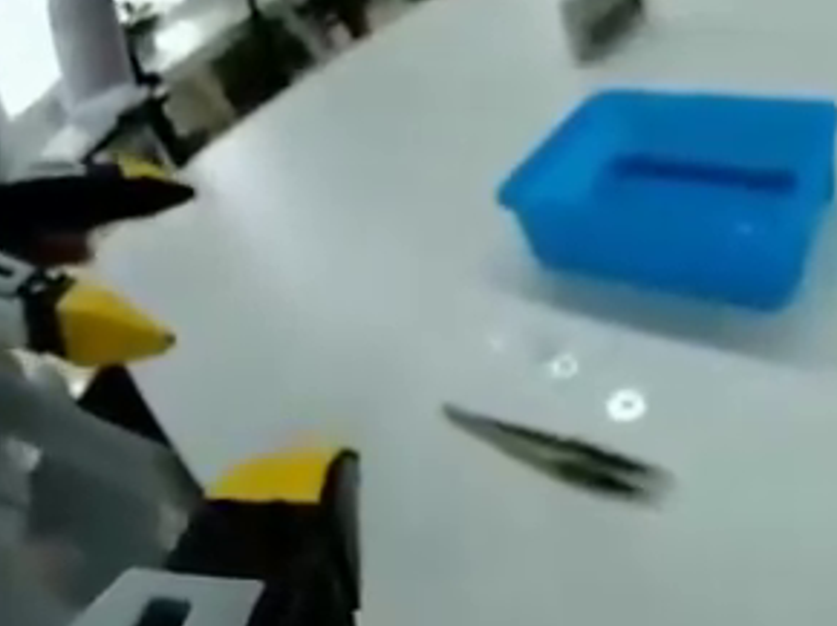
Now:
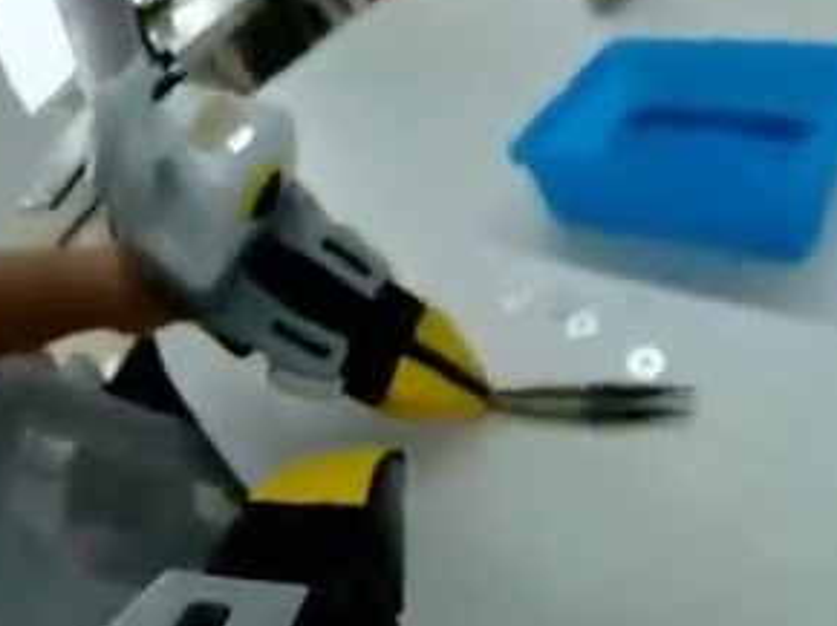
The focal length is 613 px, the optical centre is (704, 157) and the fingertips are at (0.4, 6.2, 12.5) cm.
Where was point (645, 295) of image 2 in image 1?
[626, 339]
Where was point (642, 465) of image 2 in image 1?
[624, 510]
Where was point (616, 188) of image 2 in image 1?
[600, 235]
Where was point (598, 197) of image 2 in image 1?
[583, 243]
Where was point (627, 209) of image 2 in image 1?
[611, 255]
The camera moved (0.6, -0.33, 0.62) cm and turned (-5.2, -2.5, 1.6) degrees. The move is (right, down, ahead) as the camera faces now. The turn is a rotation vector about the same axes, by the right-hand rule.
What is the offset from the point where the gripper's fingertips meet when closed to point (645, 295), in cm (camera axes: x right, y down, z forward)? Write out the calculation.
Match in image 1: (626, 339)
Lens distortion: too large to triangulate
Estimated depth ~ 29.5 cm
Right of the camera ~ -2.9 cm
Down from the camera ~ 6.8 cm
From the fingertips = (right, down, depth) - fingertips = (-2.9, 6.8, 29.5) - (0.4, 6.2, 12.5) = (-3.3, 0.6, 17.0) cm
Between the fingers? no
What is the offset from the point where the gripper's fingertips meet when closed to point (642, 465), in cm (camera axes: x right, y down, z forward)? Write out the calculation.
Match in image 1: (624, 510)
Lens distortion: too large to triangulate
Estimated depth ~ 22.4 cm
Right of the camera ~ -2.5 cm
Down from the camera ~ 12.4 cm
From the fingertips = (right, down, depth) - fingertips = (-2.5, 12.4, 22.4) - (0.4, 6.2, 12.5) = (-2.9, 6.2, 9.9) cm
Between the fingers? no
